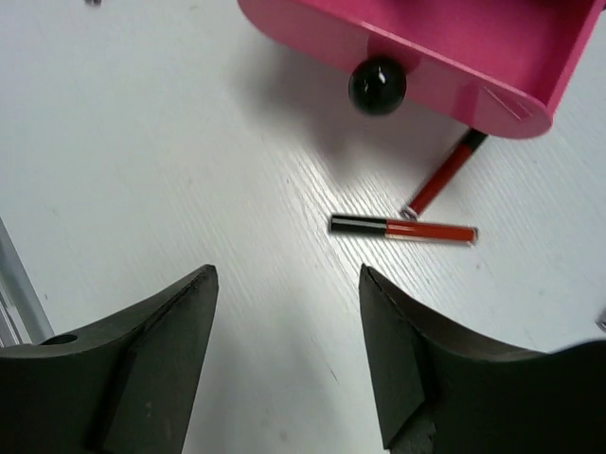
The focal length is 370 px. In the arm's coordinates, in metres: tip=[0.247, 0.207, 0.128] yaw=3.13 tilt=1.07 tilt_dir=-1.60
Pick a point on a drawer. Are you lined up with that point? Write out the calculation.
Drawer: at (417, 47)
Where the gripper would land, going straight down: (289, 285)
Gap right in the image ≈ 0.060 m
Gap up in the image ≈ 0.109 m
Image right, in the arm's axes = (cos(yaw), sin(yaw)) = (cos(3.13), sin(3.13)) = (-1.000, 0.012)
Image up, in the arm's axes = (-sin(yaw), cos(yaw)) = (-0.012, -1.000)
Move = gap right × image right + gap up × image up = 0.060 × (-1.000, 0.012) + 0.109 × (-0.012, -1.000) = (-0.061, -0.108) m
Goal = tip + move = (0.247, 0.207) + (-0.061, -0.108) = (0.186, 0.099) m
Length of the move = √((-0.061)² + (-0.108)²) = 0.124 m
Lined up (within 0.02 m)? 0.124 ≥ 0.02, so no
